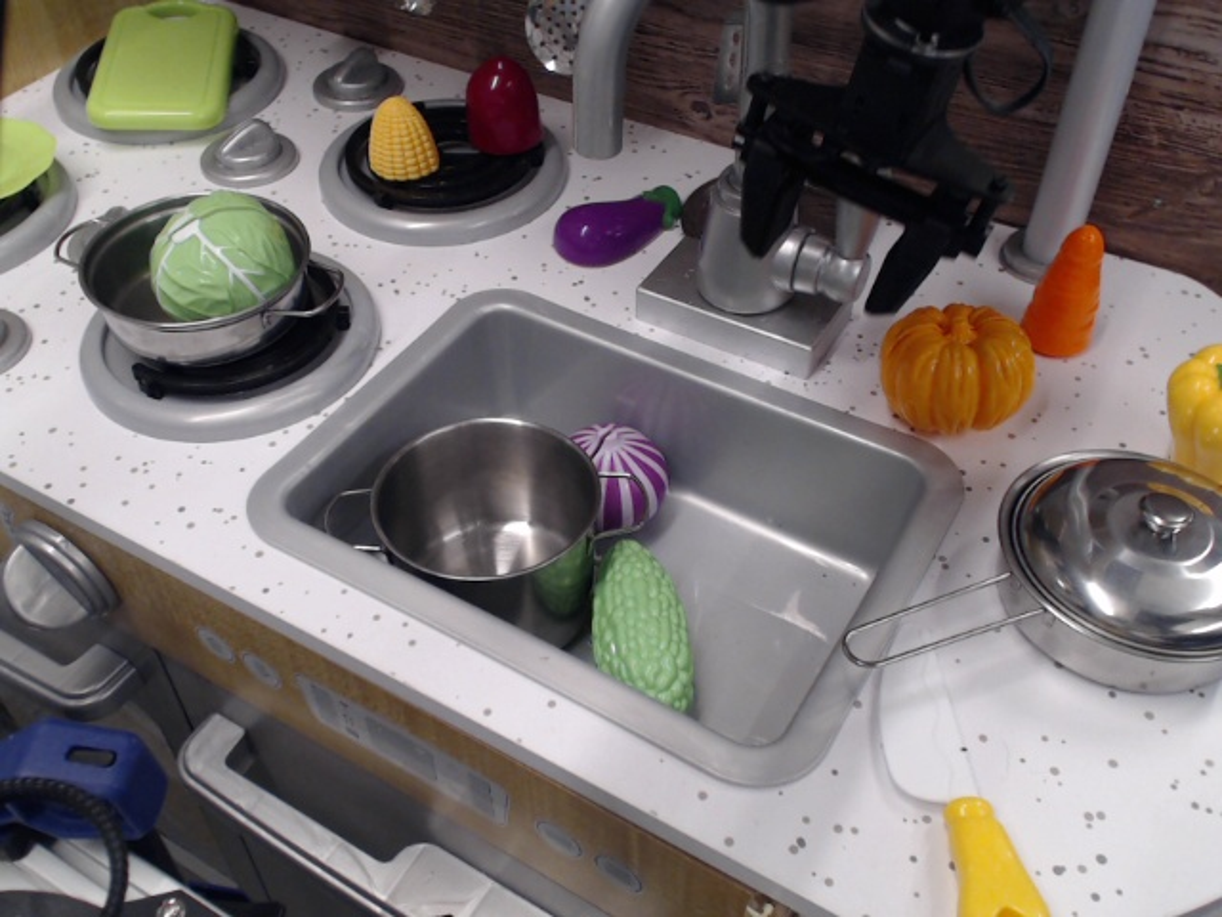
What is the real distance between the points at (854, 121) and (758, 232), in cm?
6.5
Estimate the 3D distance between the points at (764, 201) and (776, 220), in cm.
2.3
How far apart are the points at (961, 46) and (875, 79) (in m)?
0.030
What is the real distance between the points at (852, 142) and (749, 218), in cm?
5.7
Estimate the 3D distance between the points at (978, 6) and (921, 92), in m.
0.032
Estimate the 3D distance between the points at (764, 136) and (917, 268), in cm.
7.5
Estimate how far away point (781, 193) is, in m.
0.452
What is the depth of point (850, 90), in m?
0.400
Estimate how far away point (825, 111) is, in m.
0.421
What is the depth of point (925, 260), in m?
0.424
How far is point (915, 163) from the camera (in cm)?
40.9
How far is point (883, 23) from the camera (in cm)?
37.7
